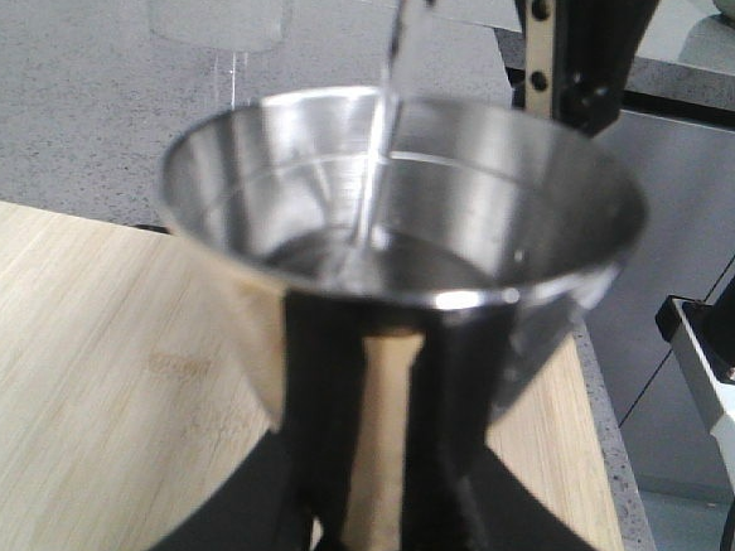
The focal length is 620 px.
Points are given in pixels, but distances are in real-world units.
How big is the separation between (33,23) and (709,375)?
0.538 meters

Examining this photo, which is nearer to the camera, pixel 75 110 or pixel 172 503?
pixel 172 503

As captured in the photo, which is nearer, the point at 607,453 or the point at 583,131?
the point at 583,131

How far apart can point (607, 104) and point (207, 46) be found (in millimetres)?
419

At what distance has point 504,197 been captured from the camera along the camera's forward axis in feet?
0.369

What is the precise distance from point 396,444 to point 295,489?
19 millimetres

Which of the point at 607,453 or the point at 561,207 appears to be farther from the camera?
the point at 607,453

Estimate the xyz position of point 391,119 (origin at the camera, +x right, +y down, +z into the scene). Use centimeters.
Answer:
(0.4, -2.9, 11.4)

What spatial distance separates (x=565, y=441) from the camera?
0.721 feet

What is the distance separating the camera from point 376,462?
0.066m

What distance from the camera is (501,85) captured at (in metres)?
0.537

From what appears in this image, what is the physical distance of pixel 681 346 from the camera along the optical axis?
1.487ft

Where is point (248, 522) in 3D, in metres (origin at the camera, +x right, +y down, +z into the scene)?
(-0.012, 0.025, 0.066)

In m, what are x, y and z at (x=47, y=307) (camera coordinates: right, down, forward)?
(-0.116, 0.011, 0.228)

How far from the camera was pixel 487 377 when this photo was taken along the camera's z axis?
6.3cm

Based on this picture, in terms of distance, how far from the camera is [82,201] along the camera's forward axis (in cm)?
31.0

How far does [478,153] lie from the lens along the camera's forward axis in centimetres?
11.3

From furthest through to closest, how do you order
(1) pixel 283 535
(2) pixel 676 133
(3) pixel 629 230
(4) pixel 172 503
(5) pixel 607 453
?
1. (2) pixel 676 133
2. (5) pixel 607 453
3. (4) pixel 172 503
4. (3) pixel 629 230
5. (1) pixel 283 535

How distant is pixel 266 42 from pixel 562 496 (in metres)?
0.435

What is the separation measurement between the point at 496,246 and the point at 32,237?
0.695 ft

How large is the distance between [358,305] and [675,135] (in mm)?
747

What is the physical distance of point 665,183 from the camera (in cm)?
73.1

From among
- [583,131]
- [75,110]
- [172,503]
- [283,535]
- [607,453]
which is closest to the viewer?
[283,535]
